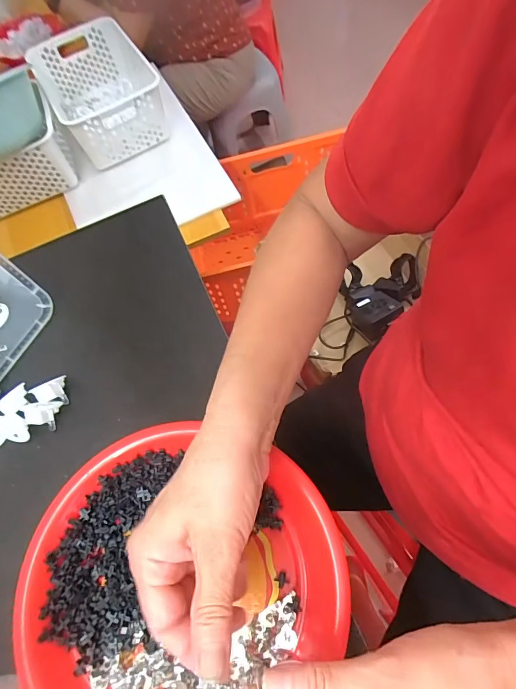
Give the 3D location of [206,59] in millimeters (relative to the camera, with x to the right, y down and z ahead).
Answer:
(-143, -790, 1225)

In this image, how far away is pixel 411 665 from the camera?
152mm

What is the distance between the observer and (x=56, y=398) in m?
0.352

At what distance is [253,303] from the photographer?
0.267 meters

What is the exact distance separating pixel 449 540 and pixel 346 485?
0.604 feet

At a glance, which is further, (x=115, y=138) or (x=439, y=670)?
(x=115, y=138)

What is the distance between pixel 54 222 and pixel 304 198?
0.719m

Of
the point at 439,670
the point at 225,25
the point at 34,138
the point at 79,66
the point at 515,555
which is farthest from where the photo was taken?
the point at 225,25

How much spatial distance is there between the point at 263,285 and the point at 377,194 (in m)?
0.093

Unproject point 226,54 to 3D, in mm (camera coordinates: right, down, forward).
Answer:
(-86, -807, 1231)

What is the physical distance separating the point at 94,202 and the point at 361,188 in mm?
749

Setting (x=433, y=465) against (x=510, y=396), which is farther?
(x=433, y=465)

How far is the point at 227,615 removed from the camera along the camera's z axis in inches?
6.79

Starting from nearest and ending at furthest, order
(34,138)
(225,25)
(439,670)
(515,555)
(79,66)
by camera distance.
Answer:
(439,670) → (515,555) → (34,138) → (79,66) → (225,25)

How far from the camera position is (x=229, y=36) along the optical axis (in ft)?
4.014

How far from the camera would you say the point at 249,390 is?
0.224 meters

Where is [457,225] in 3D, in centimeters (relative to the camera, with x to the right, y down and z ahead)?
(11.5, -6.6, 23.1)

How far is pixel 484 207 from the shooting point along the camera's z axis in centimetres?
21.4

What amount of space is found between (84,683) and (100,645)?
0.98 inches

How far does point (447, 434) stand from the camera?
29.1 cm

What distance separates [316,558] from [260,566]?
0.042 m

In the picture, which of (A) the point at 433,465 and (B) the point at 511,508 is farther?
(A) the point at 433,465

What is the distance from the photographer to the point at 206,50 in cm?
120.5
